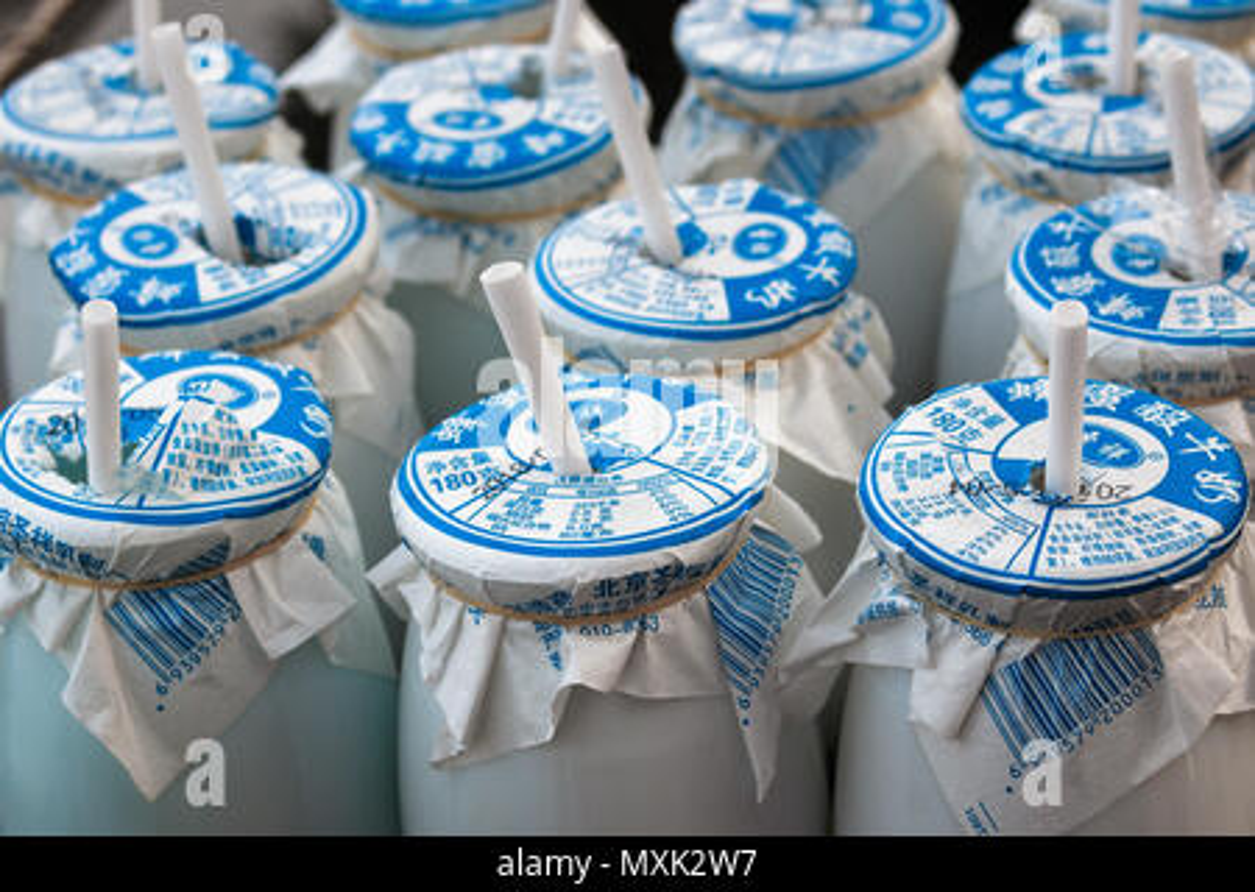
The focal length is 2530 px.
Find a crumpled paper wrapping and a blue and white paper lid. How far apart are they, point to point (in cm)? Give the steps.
Crumpled paper wrapping: at (617, 656), depth ~ 40.4 cm
Blue and white paper lid: at (1038, 539), depth ~ 39.1 cm
Gap across the image ~ 6.8 cm
Depth gap = 40.4 - 39.1 = 1.3 cm
Total distance = sqrt(gap across the image**2 + depth gap**2) = sqrt(6.8**2 + 1.3**2) = 6.9 cm
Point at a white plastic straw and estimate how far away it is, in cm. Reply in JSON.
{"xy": [196, 143], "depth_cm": 48.7}
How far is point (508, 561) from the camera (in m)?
0.397
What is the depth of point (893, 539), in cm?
39.7
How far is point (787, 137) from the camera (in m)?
0.571
